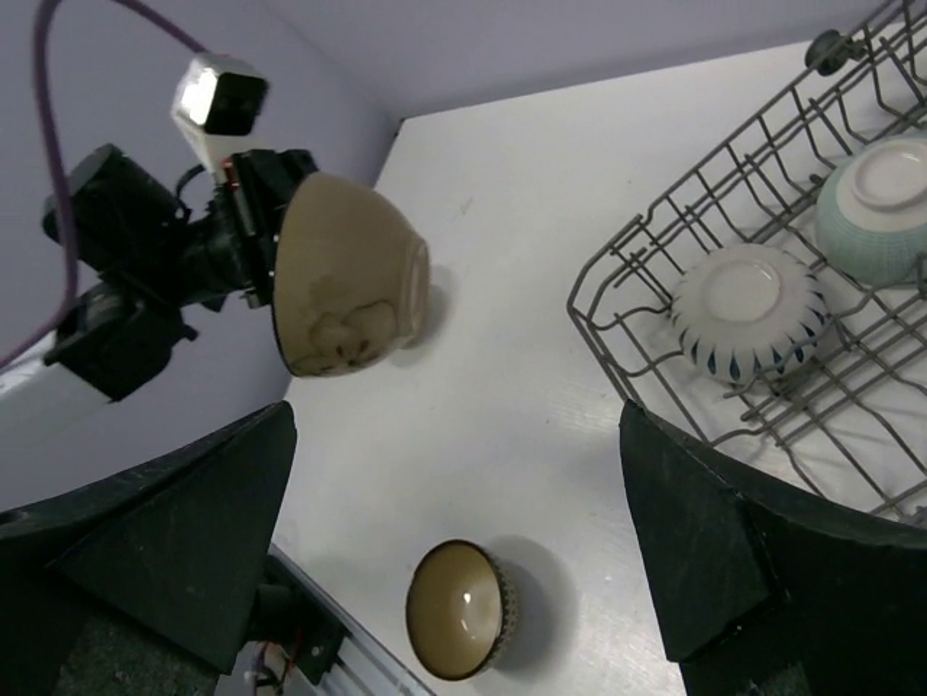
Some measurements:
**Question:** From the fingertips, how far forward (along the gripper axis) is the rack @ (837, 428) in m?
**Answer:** 0.133 meters

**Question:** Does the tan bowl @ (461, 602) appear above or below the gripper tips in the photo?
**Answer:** below

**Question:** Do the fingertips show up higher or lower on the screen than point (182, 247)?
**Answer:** lower

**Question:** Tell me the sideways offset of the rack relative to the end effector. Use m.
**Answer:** 0.263 meters to the right

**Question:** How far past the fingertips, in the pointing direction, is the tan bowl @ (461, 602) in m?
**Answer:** 0.076 meters

